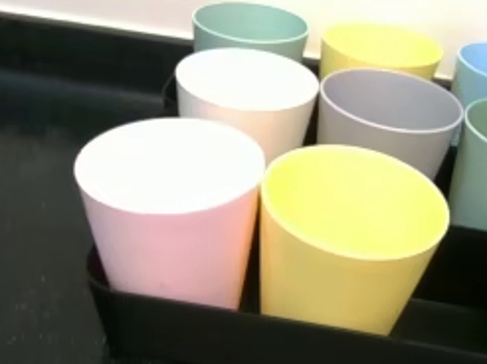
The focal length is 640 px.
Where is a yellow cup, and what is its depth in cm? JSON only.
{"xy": [353, 220], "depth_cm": 30.0}
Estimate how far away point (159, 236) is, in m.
0.246
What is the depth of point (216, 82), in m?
0.347
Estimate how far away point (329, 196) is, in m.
0.296
